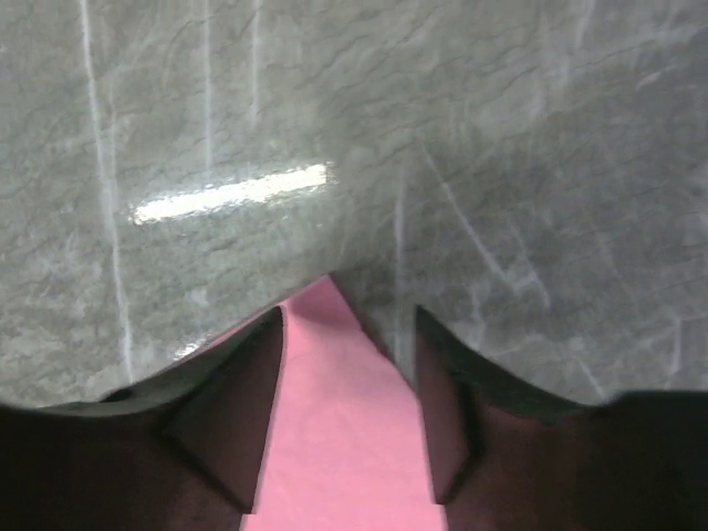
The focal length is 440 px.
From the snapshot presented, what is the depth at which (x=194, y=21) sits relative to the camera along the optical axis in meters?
0.14

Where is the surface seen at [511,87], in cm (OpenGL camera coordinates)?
(4.5, 5.3, -13.0)

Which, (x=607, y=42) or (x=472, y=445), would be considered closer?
(x=472, y=445)

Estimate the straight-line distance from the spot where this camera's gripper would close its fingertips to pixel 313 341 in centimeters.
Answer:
2.5

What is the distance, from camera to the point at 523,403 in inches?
2.75

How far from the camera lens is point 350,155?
14.4 centimetres

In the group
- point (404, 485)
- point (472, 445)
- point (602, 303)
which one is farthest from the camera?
point (404, 485)

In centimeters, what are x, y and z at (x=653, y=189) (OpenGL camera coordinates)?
(8.9, 2.2, -13.1)

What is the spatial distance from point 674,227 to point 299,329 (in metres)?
0.13

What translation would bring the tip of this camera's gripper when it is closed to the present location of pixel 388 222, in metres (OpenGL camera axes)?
(0.014, 0.032, 0.001)

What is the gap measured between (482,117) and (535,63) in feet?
0.07

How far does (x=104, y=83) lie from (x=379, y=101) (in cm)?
9.8

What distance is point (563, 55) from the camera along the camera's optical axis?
125 millimetres

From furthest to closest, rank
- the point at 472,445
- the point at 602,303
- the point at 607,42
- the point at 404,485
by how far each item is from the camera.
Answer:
the point at 404,485 > the point at 602,303 > the point at 607,42 > the point at 472,445

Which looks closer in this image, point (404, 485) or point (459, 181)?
point (459, 181)

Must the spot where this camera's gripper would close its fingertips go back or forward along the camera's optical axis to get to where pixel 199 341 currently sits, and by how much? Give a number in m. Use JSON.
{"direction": "forward", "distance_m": 0.027}

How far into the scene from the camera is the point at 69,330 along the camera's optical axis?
0.611 feet

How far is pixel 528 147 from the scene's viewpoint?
0.13m

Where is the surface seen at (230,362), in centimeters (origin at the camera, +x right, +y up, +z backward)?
(-2.9, -2.2, -9.5)

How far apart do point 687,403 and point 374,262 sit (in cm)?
12.2

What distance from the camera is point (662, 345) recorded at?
144 millimetres

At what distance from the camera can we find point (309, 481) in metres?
0.19

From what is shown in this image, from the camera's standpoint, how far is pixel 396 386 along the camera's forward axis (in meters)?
0.17

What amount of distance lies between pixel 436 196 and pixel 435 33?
4.9cm

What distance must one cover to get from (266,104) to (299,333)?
8.3cm

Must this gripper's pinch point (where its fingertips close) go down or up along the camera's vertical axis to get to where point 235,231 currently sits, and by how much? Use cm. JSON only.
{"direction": "up", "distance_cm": 3.0}

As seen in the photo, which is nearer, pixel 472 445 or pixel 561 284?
pixel 472 445
